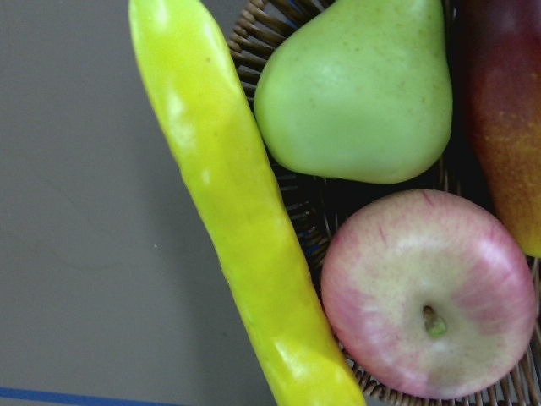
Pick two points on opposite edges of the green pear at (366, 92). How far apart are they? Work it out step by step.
True size: about 7.0 cm
Endpoints: (255, 92), (451, 92)
Size in pixels = 451 - 255 = 196 px
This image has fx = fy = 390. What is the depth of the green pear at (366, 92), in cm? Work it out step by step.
Distance from the camera = focal length * true size / size in pixels = 390 * 7.0 / 196 = 13.9 cm
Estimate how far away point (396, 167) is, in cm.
14.1
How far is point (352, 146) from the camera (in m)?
0.14
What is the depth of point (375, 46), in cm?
13.0
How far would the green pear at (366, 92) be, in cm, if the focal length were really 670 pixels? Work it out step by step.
Distance from the camera = focal length * true size / size in pixels = 670 * 7.0 / 196 = 23.9 cm
